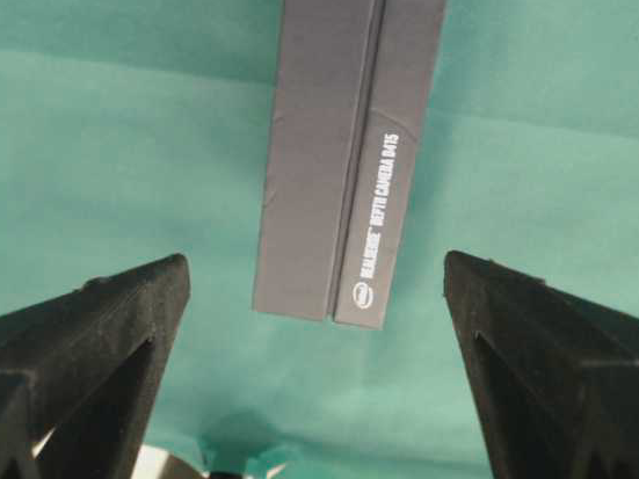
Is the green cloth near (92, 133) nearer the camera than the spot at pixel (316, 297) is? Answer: no
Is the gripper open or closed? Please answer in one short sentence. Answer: The gripper is open.
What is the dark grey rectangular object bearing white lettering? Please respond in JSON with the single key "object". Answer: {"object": "box"}
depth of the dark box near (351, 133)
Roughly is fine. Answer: 27 cm
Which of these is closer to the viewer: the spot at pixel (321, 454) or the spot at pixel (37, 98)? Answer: the spot at pixel (37, 98)
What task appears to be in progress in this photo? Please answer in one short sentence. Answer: The gripper appears to be positioned to pick up or set down a dark grey box on a green surface.
